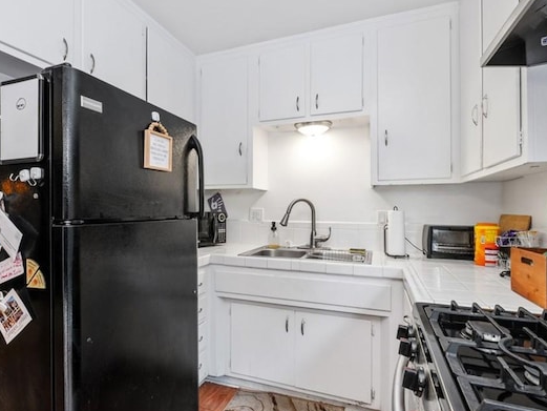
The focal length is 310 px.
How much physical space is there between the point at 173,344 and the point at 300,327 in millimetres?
752

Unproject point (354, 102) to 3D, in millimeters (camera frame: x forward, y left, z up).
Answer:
(1936, -495, 635)

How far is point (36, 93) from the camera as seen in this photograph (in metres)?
0.84

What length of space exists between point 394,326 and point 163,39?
2.13 m

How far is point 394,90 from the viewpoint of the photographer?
1.87 metres

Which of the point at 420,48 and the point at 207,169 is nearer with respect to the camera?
the point at 420,48

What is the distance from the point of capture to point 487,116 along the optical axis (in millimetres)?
1304

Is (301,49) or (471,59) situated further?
(301,49)

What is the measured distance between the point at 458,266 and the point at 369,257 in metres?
0.47

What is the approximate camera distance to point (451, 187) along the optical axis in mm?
2005

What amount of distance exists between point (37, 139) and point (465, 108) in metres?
1.86

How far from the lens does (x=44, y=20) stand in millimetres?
1231

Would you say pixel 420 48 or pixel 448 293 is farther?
pixel 420 48

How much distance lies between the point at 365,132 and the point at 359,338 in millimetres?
1357

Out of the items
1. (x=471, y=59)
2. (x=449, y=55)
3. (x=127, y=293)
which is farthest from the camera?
(x=449, y=55)

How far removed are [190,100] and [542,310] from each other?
2.18 metres

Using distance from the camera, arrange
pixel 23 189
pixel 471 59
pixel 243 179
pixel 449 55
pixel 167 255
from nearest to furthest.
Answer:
1. pixel 23 189
2. pixel 167 255
3. pixel 471 59
4. pixel 449 55
5. pixel 243 179

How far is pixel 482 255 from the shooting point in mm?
1645

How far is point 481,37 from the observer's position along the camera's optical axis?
1338mm

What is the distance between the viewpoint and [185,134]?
136cm

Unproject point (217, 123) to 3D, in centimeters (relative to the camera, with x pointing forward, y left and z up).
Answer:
(224, 41, 60)

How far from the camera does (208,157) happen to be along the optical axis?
89.0 inches

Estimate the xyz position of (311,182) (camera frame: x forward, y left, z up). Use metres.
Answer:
(2.33, -0.28, 0.17)
